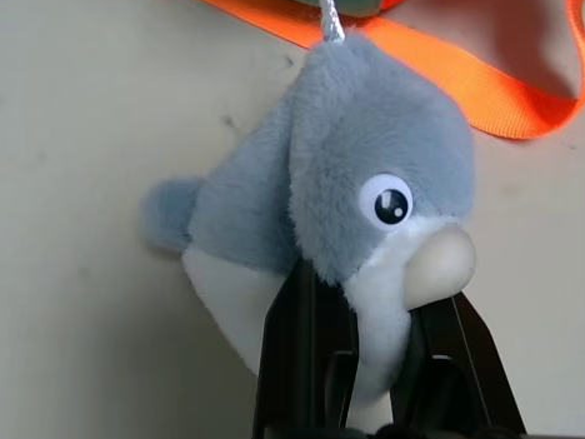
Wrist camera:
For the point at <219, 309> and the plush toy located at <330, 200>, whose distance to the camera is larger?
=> The point at <219, 309>.
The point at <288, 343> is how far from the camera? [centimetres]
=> Approx. 8.8 centimetres.
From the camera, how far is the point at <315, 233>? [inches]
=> Approx. 4.1 inches.
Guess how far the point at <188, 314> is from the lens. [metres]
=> Approx. 0.196 metres.
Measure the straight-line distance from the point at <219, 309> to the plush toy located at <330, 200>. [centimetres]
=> Approx. 5.5 centimetres.
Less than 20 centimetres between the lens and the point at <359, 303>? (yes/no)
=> Yes.
